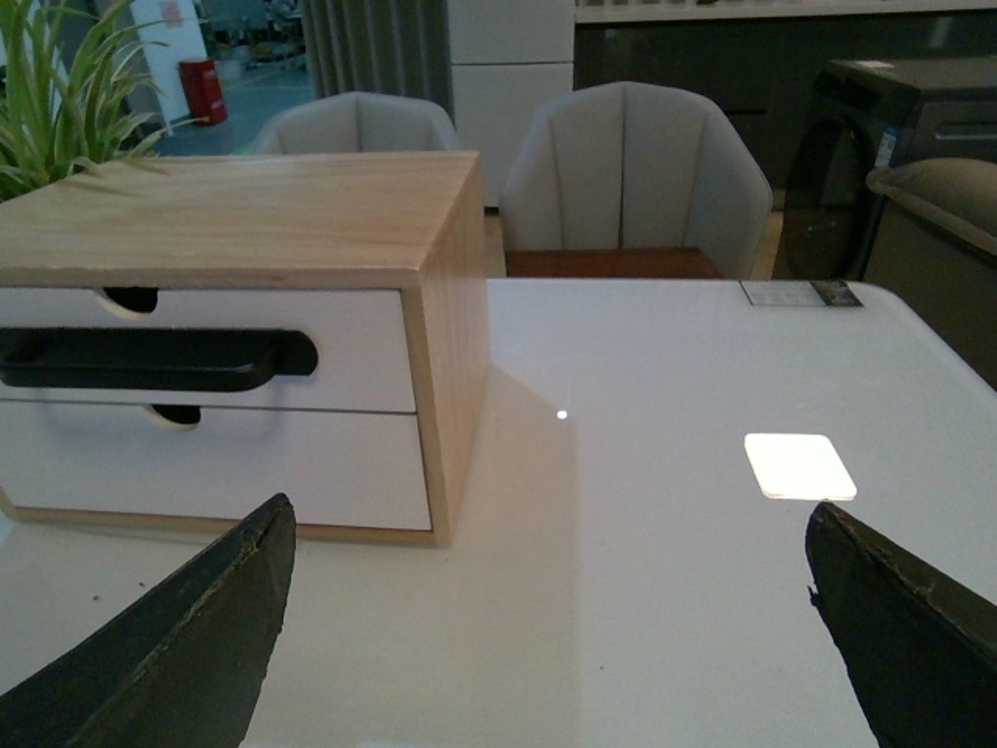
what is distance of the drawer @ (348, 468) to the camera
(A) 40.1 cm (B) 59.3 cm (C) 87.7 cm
A
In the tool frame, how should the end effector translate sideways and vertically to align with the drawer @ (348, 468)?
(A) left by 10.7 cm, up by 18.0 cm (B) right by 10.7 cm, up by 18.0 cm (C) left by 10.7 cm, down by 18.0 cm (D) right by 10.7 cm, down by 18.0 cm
C
